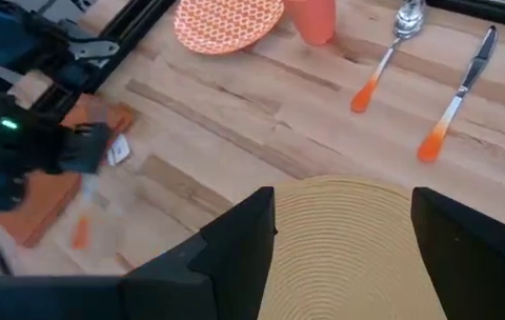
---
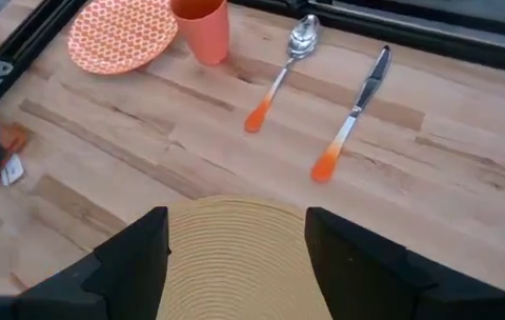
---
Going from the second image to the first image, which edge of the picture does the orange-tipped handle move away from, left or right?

Left

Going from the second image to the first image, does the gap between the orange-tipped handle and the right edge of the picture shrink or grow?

Shrink

